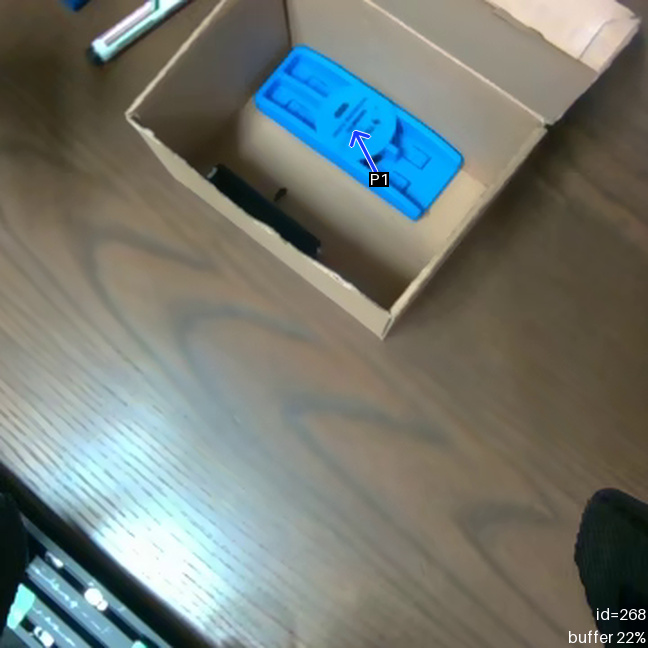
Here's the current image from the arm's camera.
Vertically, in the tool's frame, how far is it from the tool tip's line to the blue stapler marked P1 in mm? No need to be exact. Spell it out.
up twenty-four millimetres

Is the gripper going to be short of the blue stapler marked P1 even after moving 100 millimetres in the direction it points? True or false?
true

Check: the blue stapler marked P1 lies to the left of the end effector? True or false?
false

